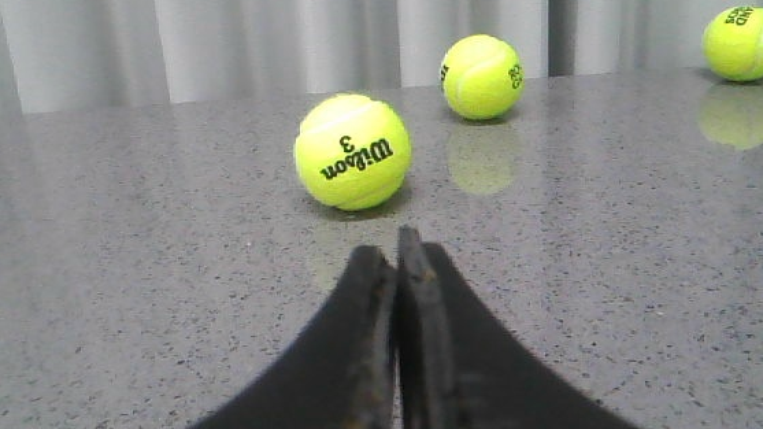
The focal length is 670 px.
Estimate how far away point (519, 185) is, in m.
0.419
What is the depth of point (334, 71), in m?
0.674
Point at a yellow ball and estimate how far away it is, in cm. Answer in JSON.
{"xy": [352, 151], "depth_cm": 36.8}
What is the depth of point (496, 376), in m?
0.075
